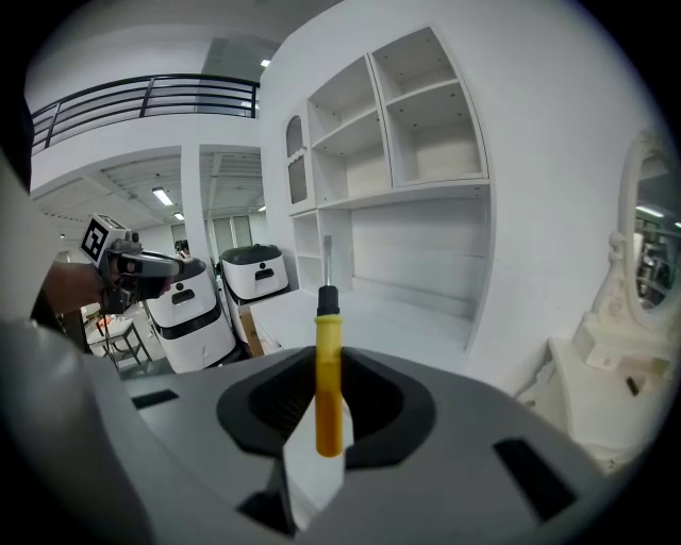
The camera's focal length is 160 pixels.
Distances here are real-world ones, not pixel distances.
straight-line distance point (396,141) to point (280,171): 128.6cm
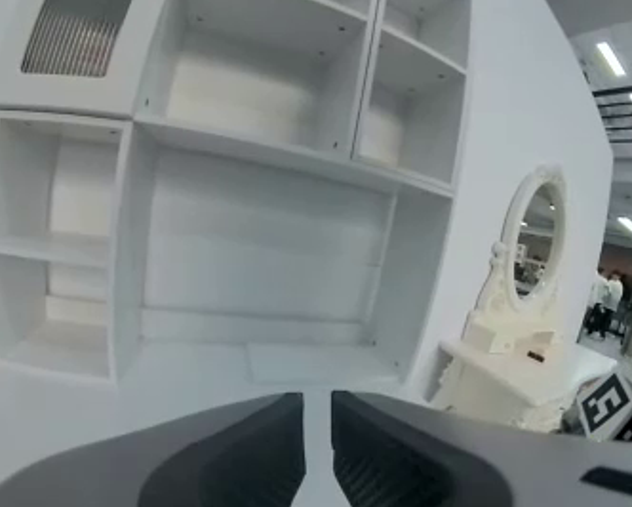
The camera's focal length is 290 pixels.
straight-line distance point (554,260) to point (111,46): 189.0cm
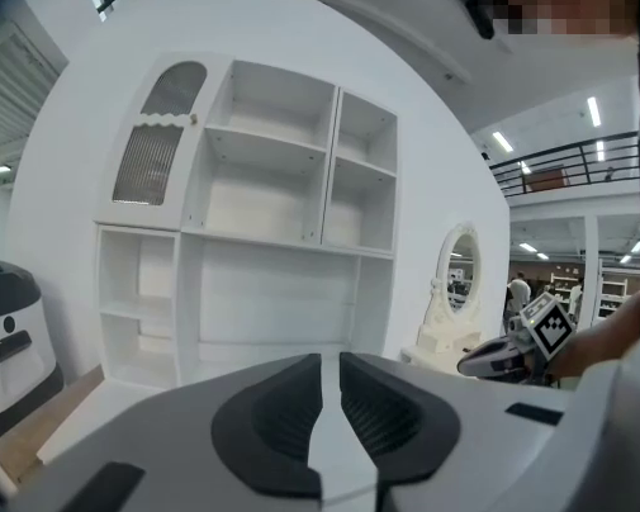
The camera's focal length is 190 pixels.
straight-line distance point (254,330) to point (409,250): 89.4cm
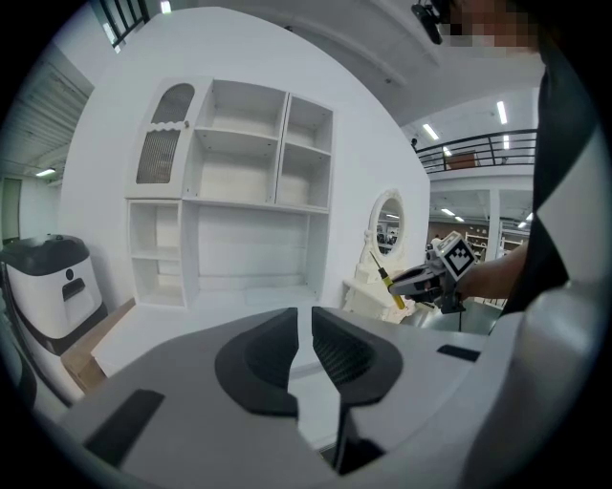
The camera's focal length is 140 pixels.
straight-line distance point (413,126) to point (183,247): 632.1cm
